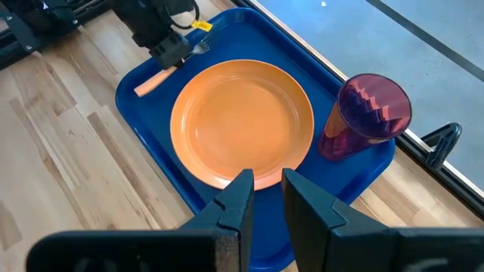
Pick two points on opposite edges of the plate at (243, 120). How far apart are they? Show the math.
Real size ≈ 24.8 cm
Opposite edges: (170, 124), (313, 124)
Apparent size = 313 - 170 = 143 px
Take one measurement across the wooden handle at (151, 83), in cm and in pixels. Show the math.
Real size ≈ 9.1 cm
Opposite edges: (137, 93), (176, 67)
Apparent size = √((176 - 137)² + (93 - 67)²) = 47 px
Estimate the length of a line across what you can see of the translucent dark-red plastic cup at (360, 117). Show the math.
Real size ≈ 8.4 cm
Opposite edges: (345, 82), (372, 145)
Apparent size = √((372 - 345)² + (145 - 82)²) = 69 px
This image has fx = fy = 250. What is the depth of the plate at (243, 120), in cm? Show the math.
Distance = focal length × real size / apparent size = 250 × 24.8 / 143 = 43.4 cm
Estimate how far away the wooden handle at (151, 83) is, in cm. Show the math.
Distance = focal length × real size / apparent size = 250 × 9.1 / 47 = 48.4 cm
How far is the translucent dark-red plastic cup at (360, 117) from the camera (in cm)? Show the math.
Distance = focal length × real size / apparent size = 250 × 8.4 / 69 = 30.4 cm
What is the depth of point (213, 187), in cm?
42.3
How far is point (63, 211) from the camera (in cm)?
41.5
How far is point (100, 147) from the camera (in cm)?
45.6
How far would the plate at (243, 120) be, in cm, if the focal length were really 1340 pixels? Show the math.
Distance = focal length × real size / apparent size = 1340 × 24.8 / 143 = 232.4 cm
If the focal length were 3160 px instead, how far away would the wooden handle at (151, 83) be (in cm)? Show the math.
Distance = focal length × real size / apparent size = 3160 × 9.1 / 47 = 611.8 cm
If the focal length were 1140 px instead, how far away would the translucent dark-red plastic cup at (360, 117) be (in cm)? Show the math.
Distance = focal length × real size / apparent size = 1140 × 8.4 / 69 = 138.8 cm
